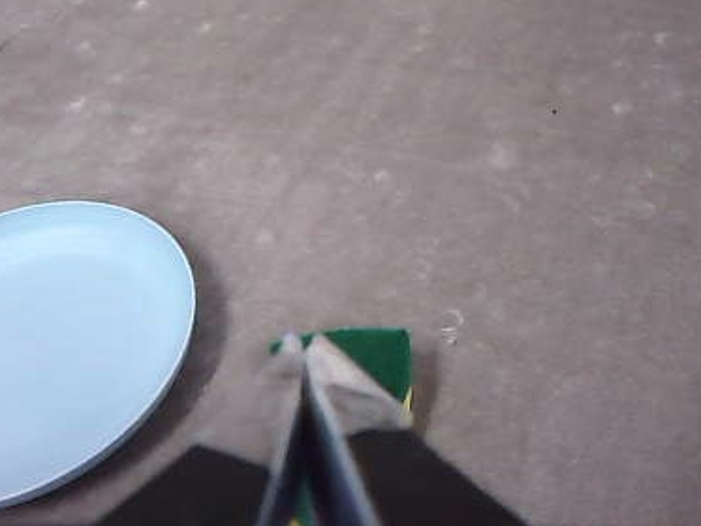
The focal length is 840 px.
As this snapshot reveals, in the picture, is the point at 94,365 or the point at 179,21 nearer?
the point at 94,365

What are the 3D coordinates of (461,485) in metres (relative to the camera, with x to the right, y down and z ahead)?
(0.011, 0.023, 0.091)

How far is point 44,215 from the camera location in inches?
20.16

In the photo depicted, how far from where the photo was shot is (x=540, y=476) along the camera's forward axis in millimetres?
386

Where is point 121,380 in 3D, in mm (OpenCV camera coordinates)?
(-119, 61, 439)

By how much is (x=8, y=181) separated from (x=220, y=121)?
0.151 metres

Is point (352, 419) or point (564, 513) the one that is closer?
point (352, 419)

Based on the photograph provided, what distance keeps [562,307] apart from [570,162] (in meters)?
0.112

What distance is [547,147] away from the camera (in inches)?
20.82

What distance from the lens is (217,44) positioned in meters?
0.653

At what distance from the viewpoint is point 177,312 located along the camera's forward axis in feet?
1.501

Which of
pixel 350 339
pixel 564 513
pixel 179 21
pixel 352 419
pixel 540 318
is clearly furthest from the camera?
pixel 179 21

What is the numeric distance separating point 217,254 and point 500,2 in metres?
0.312

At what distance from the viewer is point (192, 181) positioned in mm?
546

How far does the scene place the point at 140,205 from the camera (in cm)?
53.6

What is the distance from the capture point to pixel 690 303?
1.439 ft

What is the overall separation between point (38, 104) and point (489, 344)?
1.293 feet
